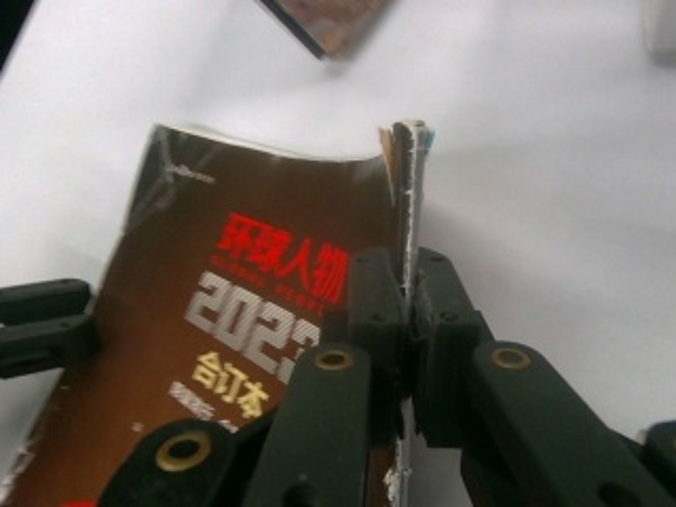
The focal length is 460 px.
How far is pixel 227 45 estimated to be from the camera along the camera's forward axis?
24.5 cm

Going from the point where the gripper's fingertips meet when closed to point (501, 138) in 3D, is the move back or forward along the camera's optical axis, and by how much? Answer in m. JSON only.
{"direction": "forward", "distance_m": 0.038}

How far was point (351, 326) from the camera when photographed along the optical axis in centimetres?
7.7

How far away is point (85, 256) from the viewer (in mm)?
261

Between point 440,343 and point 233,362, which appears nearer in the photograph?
point 440,343

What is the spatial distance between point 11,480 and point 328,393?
0.254m

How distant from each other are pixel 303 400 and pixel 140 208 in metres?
0.208

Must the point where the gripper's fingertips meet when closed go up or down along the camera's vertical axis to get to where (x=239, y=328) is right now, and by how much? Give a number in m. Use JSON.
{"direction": "down", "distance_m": 0.022}

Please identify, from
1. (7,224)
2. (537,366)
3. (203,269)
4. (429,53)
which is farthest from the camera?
(7,224)

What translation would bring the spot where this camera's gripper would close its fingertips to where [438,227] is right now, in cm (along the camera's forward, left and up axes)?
(4.1, -2.1, 1.6)

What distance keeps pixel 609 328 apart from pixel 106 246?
23.9cm

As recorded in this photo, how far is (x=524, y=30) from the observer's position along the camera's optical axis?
0.156 m

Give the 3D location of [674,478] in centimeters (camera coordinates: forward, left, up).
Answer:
(4.9, -3.7, -2.5)

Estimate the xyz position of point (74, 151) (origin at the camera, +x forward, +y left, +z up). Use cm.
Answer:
(30.2, 17.0, 6.6)

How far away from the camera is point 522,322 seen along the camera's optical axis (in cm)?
13.1

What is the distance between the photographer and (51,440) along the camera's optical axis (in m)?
0.225

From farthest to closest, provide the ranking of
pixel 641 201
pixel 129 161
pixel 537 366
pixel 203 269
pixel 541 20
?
pixel 129 161
pixel 203 269
pixel 541 20
pixel 641 201
pixel 537 366

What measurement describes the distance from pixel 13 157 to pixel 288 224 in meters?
0.284

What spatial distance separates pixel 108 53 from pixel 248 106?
0.160 m

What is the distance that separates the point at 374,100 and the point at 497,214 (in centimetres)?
7.2

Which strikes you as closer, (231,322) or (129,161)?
(231,322)

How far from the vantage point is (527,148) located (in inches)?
5.67

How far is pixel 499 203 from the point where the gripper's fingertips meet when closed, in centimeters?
5.5

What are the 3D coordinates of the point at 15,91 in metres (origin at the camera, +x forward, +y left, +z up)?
(0.383, 0.263, 0.132)

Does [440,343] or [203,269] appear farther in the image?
[203,269]

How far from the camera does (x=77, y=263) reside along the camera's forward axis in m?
0.263

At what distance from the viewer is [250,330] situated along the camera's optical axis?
0.177 m
